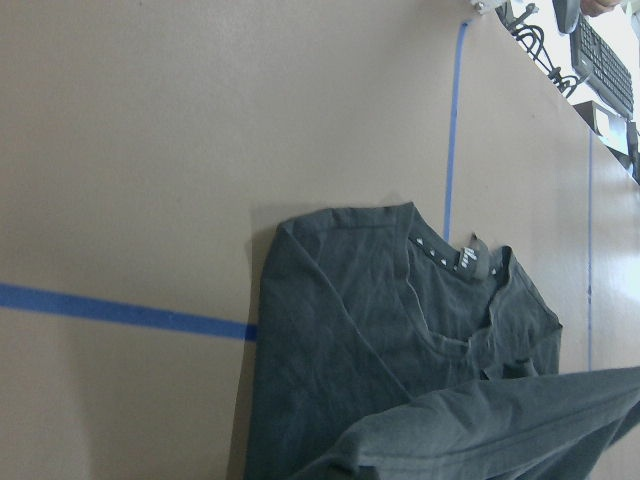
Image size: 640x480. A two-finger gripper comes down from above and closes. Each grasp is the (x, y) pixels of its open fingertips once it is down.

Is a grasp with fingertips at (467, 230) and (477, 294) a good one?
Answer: Yes

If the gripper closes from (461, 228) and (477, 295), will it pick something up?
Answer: Yes

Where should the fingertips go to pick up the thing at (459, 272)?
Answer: [[464, 235], [473, 290]]

